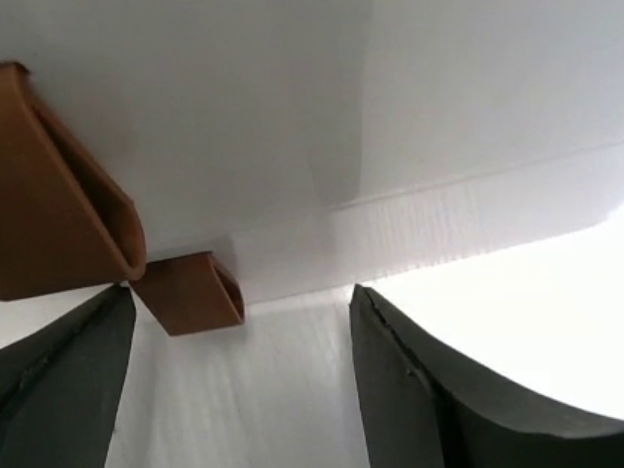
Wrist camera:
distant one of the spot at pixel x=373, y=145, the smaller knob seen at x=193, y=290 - The smaller knob seen at x=193, y=290
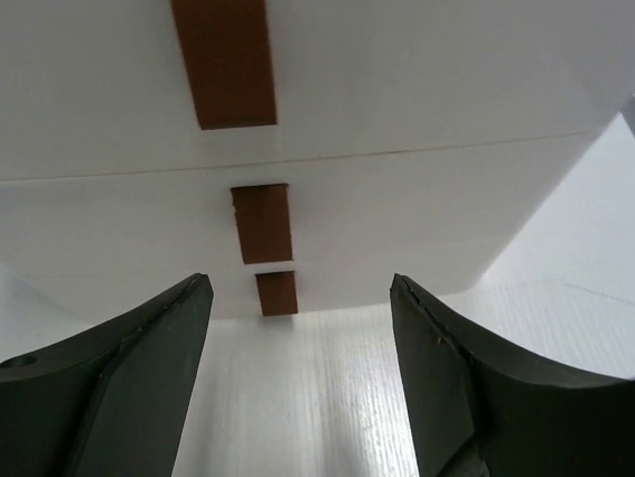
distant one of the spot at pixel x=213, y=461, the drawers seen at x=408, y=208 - The spot at pixel x=213, y=461
